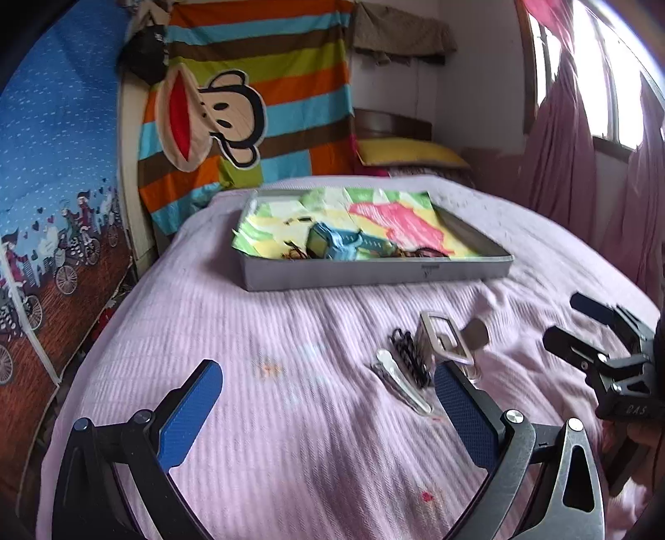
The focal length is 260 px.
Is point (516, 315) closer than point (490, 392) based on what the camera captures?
No

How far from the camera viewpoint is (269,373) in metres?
0.15

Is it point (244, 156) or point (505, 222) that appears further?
point (244, 156)

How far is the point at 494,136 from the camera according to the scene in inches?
41.69

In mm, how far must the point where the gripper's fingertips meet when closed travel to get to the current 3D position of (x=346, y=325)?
73

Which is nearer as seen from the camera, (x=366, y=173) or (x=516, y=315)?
(x=516, y=315)

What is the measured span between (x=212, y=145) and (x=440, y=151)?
126.0 centimetres

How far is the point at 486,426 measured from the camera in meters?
0.06

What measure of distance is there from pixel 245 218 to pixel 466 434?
1.043 ft

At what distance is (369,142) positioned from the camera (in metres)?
1.29

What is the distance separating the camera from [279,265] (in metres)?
0.21

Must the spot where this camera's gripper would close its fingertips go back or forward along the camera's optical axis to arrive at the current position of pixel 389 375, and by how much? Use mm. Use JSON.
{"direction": "forward", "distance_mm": 29}

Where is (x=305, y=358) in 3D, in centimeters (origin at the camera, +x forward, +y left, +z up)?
(16.5, 1.5, -4.6)

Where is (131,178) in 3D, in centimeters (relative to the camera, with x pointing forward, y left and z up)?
(91.3, 99.3, 56.1)

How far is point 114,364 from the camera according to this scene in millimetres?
124

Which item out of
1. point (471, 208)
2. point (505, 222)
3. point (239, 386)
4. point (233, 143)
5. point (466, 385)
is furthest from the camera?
point (233, 143)

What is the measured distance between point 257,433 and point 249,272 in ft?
0.45

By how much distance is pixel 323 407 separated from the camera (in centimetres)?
13.3

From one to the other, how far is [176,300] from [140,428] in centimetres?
14.8

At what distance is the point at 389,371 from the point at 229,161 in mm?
1353

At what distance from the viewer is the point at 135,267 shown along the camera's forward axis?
1.07 metres

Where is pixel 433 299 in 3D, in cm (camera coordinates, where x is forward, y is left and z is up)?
(24.9, -10.8, -1.0)

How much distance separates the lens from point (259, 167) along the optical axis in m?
1.30

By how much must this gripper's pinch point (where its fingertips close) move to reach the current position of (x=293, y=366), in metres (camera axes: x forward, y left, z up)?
(0.027, 0.022, -0.014)

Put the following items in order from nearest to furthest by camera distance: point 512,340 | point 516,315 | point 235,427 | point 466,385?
point 466,385 < point 235,427 < point 512,340 < point 516,315

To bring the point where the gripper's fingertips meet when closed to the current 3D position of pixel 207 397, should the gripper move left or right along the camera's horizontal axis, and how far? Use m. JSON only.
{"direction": "left", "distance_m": 0.051}

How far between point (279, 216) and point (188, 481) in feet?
1.18
